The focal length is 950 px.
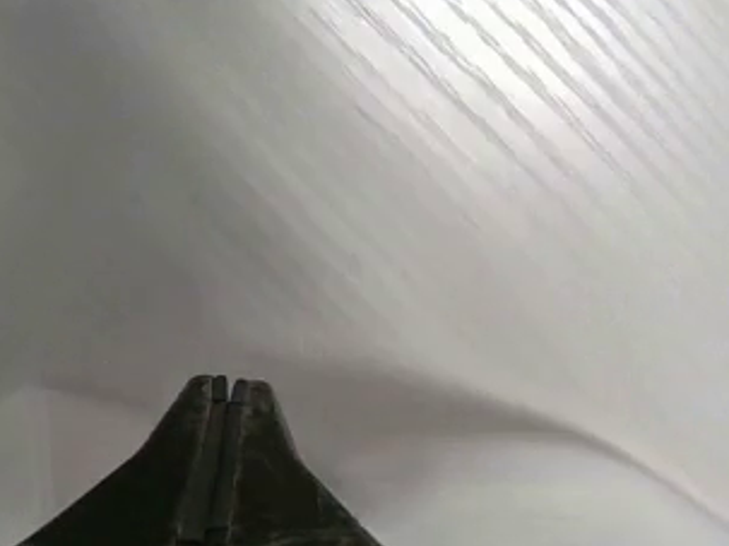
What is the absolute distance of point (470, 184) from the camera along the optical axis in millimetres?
172

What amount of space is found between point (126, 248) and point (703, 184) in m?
0.11

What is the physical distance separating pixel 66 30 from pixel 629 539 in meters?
0.15

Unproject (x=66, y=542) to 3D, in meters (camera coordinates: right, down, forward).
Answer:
(-0.026, 0.024, 0.080)

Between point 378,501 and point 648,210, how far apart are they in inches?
3.06

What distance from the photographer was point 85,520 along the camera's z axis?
0.282ft

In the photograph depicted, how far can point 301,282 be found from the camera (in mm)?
175

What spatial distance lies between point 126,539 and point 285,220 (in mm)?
95

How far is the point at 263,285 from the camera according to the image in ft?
0.57

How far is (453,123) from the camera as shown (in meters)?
0.17

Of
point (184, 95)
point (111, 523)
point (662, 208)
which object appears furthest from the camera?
point (662, 208)

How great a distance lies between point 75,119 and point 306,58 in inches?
1.59

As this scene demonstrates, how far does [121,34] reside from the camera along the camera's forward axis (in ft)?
0.50

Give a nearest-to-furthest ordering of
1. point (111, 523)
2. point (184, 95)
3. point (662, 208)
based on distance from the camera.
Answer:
point (111, 523)
point (184, 95)
point (662, 208)

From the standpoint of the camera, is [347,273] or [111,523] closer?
[111,523]

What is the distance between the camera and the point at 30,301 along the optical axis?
16.8 cm

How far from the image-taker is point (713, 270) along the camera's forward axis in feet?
0.61

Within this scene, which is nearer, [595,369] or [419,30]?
[419,30]

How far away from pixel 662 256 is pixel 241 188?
0.08 m

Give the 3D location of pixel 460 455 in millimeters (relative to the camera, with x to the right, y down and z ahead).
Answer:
(19, 37, 194)

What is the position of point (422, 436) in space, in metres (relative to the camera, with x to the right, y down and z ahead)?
(0.011, 0.033, 0.191)

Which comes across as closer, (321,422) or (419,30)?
(419,30)

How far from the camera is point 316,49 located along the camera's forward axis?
15.9cm
